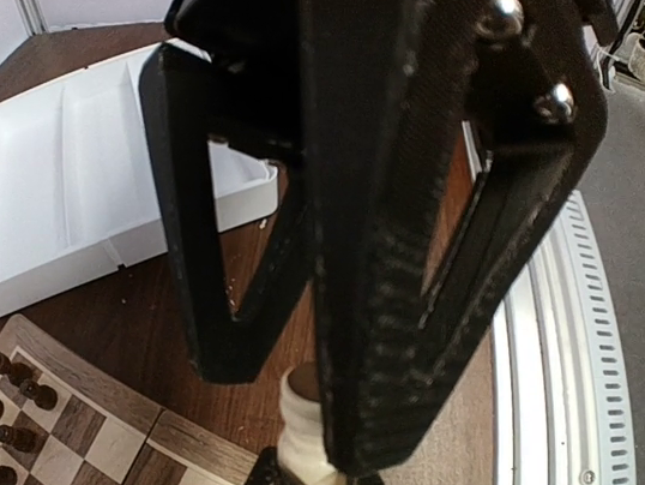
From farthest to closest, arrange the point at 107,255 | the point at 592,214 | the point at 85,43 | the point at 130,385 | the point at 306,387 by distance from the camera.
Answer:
the point at 85,43, the point at 592,214, the point at 107,255, the point at 130,385, the point at 306,387

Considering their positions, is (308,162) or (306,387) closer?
(308,162)

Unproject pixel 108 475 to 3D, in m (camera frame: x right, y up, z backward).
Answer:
(-0.122, -0.133, -0.182)

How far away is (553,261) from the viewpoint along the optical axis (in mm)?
315

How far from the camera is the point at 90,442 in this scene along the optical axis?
0.19 m

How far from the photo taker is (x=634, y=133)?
1.482 feet

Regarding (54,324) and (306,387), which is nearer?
(306,387)

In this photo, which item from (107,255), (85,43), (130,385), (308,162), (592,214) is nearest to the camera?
(308,162)

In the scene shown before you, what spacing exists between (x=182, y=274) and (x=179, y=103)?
0.04m

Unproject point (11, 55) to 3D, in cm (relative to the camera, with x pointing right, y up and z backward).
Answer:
(-52.7, 32.5, -49.7)

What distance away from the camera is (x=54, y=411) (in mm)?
199

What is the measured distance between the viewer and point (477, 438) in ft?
0.76

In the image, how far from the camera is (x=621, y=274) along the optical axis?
0.31 m

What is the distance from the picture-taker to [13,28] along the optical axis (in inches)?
20.14

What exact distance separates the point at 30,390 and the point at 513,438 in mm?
310

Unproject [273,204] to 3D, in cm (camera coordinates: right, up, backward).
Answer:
(-3.8, 3.0, -31.7)

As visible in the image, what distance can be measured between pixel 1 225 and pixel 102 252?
0.15 meters

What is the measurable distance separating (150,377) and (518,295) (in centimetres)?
28.2

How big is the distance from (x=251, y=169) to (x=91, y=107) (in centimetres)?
23.3

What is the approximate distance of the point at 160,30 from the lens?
51.2 cm

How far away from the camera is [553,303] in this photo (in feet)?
0.96

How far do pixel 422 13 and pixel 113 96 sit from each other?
47.7 cm
